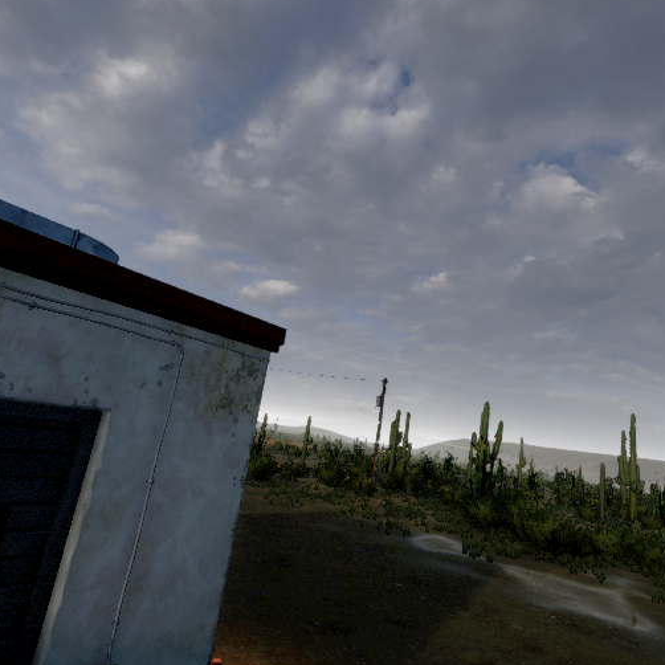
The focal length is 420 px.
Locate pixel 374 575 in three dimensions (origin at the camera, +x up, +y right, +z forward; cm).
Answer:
(-682, 120, 1181)

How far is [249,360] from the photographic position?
13.8 ft

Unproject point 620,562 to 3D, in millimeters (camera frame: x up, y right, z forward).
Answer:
(-11364, 14221, 20135)

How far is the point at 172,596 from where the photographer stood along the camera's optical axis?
357cm

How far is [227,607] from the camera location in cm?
813

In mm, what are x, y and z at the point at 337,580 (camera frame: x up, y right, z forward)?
(-6340, 152, 10806)

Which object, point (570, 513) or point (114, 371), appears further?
point (570, 513)

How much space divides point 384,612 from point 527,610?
432cm

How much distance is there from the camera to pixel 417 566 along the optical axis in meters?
13.5

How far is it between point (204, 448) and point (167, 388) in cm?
65

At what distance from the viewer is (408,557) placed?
14.5 metres

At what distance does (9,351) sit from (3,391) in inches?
9.8

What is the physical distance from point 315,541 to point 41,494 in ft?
43.0

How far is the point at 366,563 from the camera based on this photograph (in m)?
12.8

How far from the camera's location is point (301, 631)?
304 inches

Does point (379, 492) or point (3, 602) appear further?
point (379, 492)

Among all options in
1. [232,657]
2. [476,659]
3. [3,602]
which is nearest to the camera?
[3,602]

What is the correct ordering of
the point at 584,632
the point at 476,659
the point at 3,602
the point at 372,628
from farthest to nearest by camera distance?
the point at 584,632 > the point at 372,628 > the point at 476,659 > the point at 3,602

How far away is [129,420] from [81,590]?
3.84ft

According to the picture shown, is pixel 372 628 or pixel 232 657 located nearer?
pixel 232 657

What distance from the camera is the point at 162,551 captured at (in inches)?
138

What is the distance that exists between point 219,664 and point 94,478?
3034mm

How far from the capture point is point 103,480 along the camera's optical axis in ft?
10.5
